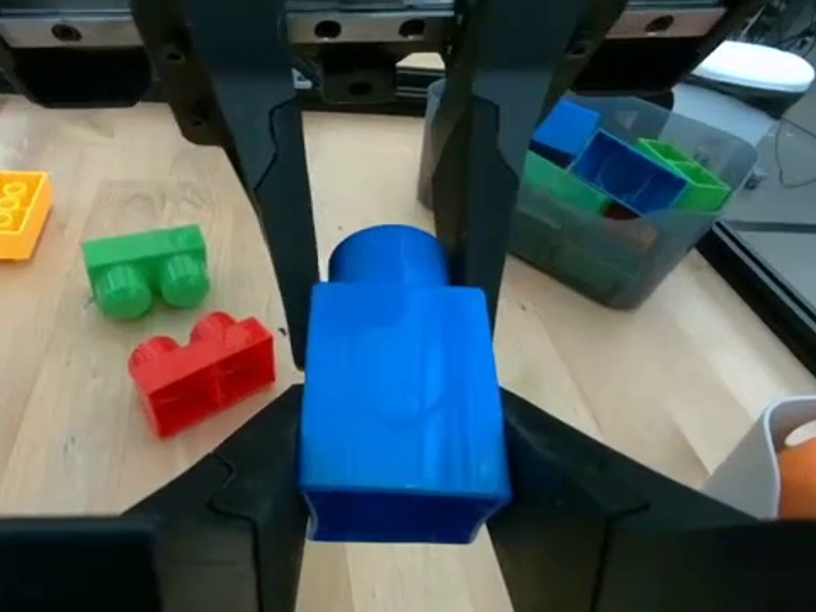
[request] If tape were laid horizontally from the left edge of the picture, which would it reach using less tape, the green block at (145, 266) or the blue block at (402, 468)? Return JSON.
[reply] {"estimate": "the green block"}
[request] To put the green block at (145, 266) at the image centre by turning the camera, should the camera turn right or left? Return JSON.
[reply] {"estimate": "left"}
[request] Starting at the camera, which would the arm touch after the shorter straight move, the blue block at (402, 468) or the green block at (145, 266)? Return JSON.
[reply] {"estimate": "the blue block"}
